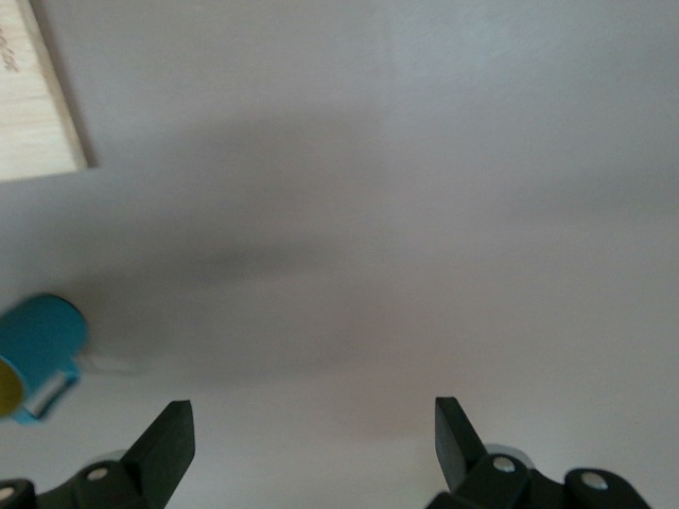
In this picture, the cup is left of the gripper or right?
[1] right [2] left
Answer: 2
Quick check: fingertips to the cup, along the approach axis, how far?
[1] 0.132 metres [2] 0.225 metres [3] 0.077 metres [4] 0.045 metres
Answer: 2
